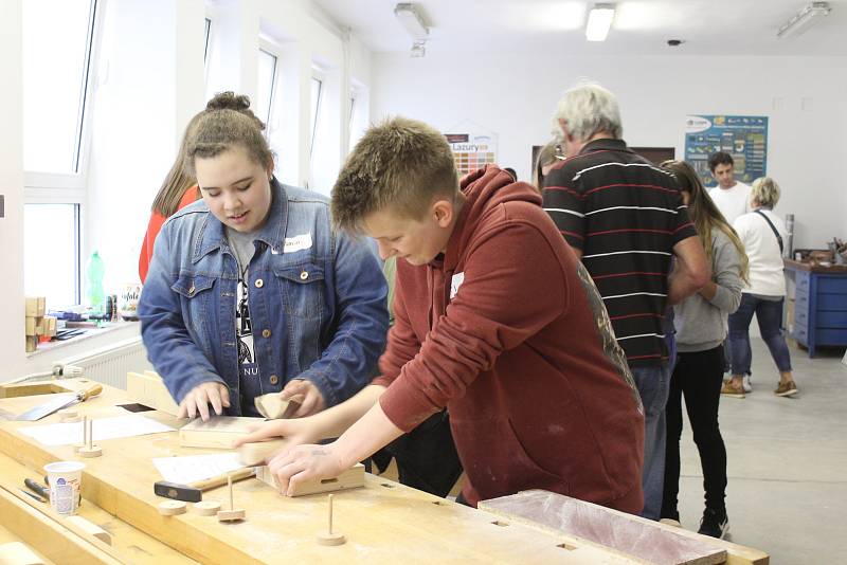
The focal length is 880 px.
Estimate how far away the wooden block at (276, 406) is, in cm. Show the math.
Edge pixels: (255, 408), (297, 403)
Real span ≈ 8.8 cm
Span in pixels = √((297 - 255)² + (408 - 403)²) = 42 px
Depth = focal length · real span / span in pixels = 880 · 8.8 / 42 = 184.4 cm
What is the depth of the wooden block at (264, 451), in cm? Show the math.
Edge pixels: (237, 451), (285, 444)
Real span ≈ 9.3 cm
Span in pixels = √((285 - 237)² + (451 - 444)²) = 49 px
Depth = focal length · real span / span in pixels = 880 · 9.3 / 49 = 167.0 cm
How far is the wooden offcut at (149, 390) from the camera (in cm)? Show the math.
Edge pixels: (126, 385), (178, 406)
Real span ≈ 14.3 cm
Span in pixels = √((178 - 126)² + (406 - 385)²) = 56 px
Depth = focal length · real span / span in pixels = 880 · 14.3 / 56 = 224.7 cm
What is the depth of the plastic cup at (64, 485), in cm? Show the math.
Edge pixels: (66, 460), (66, 515)
Real span ≈ 9.7 cm
Span in pixels = 515 - 460 = 55 px
Depth = focal length · real span / span in pixels = 880 · 9.7 / 55 = 155.2 cm
